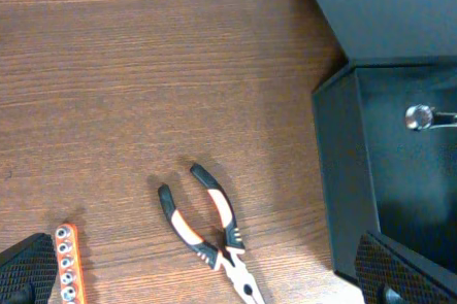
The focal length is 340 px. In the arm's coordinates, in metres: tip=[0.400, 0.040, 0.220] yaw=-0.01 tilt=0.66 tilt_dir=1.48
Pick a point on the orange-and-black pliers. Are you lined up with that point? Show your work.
Orange-and-black pliers: pixel (218, 256)
Where the gripper would land, going straight down: (191, 214)
Error right in the picture ≈ 0.024 m
Error up in the picture ≈ -0.036 m
Picture right, in the arm's axes = (cos(yaw), sin(yaw)) = (cos(-0.01), sin(-0.01)) = (1.000, -0.010)
Picture up, in the arm's axes = (-sin(yaw), cos(yaw)) = (0.010, 1.000)
Move = error right * picture right + error up * picture up = 0.024 * (1.000, -0.010) + (-0.036) * (0.010, 1.000) = (0.024, -0.036) m
Target = tip + move = (0.400, 0.040) + (0.024, -0.036) = (0.424, 0.004) m
Length of the move = sqrt(0.024^2 + (-0.036)^2) = 0.043 m
Lined up (within 0.02 m)? 0.043 >= 0.02, so no
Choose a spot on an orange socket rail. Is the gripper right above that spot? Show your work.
Orange socket rail: pixel (73, 295)
Where the gripper would land, going straight down: (191, 214)
Error right in the picture ≈ -0.100 m
Error up in the picture ≈ -0.068 m
Picture right, in the arm's axes = (cos(yaw), sin(yaw)) = (cos(-0.01), sin(-0.01)) = (1.000, -0.010)
Picture up, in the arm's axes = (-sin(yaw), cos(yaw)) = (0.010, 1.000)
Move = error right * picture right + error up * picture up = -0.100 * (1.000, -0.010) + (-0.068) * (0.010, 1.000) = (-0.101, -0.067) m
Target = tip + move = (0.400, 0.040) + (-0.101, -0.067) = (0.299, -0.027) m
Length of the move = sqrt((-0.101)^2 + (-0.067)^2) = 0.121 m
Lined up (within 0.02 m)? 0.121 >= 0.02, so no
